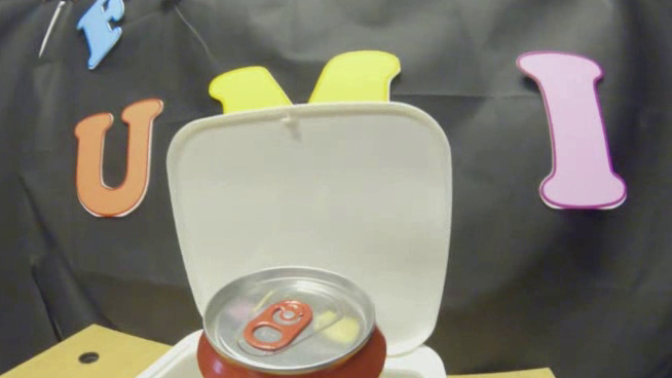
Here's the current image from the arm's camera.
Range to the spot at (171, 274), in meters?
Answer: 0.600 m.
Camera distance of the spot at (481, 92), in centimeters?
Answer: 48.6 cm.
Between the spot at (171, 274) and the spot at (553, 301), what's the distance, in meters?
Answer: 0.757 m.
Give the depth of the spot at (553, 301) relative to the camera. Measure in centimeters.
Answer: 45.4 cm.
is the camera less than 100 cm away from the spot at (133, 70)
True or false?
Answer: True.
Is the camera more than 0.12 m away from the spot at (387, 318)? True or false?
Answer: True.
